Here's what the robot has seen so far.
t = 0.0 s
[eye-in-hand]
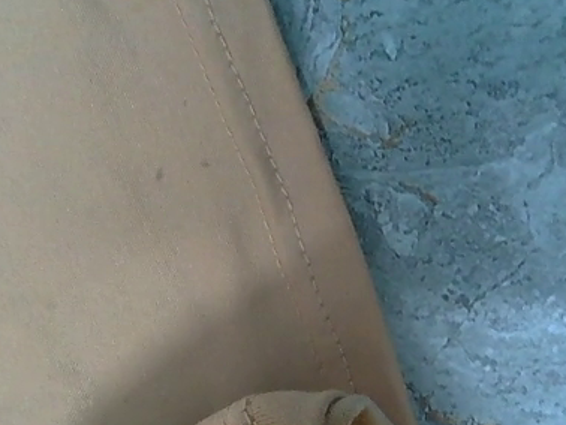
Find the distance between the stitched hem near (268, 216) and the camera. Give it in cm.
approximately 12.2 centimeters

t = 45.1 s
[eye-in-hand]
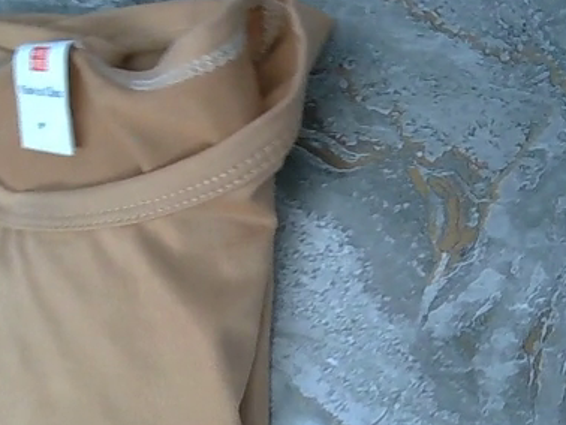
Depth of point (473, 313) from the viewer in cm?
approximately 16.3 centimeters

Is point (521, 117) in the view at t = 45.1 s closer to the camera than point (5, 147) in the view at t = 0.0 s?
no

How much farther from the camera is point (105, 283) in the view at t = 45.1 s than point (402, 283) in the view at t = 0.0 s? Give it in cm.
6.2 centimeters

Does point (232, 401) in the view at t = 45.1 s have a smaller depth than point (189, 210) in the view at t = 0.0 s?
no

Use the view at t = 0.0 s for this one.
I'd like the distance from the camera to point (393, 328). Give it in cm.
approximately 11.9 centimeters

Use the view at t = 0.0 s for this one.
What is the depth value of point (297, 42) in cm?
approximately 11.7 centimeters

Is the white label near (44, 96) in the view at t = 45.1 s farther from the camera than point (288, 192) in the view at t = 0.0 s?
yes

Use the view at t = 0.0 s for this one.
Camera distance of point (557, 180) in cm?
approximately 10.9 centimeters

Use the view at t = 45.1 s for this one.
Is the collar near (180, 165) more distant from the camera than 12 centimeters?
yes

